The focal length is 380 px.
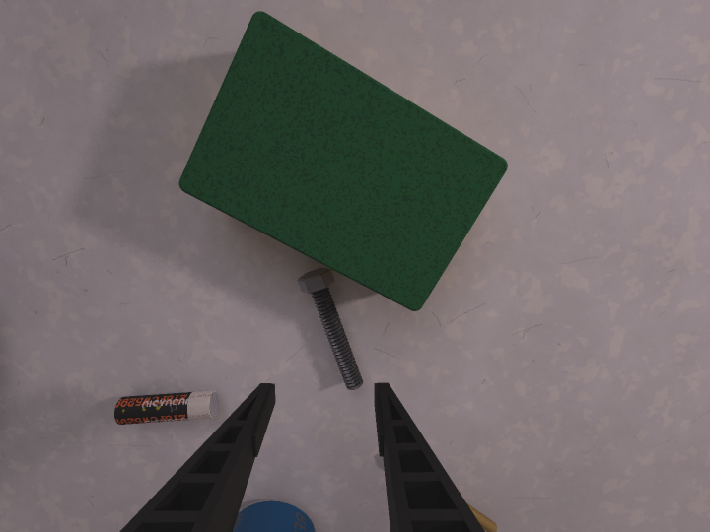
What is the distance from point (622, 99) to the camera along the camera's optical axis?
0.615ft

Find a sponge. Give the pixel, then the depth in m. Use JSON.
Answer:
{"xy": [338, 166], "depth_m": 0.151}

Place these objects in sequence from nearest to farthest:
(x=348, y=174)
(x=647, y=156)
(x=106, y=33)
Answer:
(x=348, y=174)
(x=106, y=33)
(x=647, y=156)

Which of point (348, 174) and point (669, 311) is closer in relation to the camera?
point (348, 174)

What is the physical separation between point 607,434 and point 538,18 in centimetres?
23.3

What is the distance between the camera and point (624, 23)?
0.18 metres

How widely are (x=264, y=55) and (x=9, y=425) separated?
24.4 cm

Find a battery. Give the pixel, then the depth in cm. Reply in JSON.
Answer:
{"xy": [166, 407], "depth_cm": 20.3}

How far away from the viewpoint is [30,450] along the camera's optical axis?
0.22 meters

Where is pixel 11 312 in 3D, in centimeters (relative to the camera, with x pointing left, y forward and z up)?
(18.0, 20.2, -2.5)

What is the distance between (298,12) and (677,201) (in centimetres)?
21.2

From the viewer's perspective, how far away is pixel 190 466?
97 millimetres

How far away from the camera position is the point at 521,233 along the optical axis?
201mm

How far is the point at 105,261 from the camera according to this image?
197 mm

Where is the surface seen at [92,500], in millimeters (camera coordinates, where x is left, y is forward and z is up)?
(157, 230, -141)

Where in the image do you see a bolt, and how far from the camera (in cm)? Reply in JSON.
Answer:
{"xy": [331, 323], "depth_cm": 19.6}

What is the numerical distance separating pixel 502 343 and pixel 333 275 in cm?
10.2

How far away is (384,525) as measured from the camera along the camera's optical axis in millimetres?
242

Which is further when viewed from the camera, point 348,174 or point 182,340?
point 182,340

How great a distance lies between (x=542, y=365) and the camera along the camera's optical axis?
21.9 cm
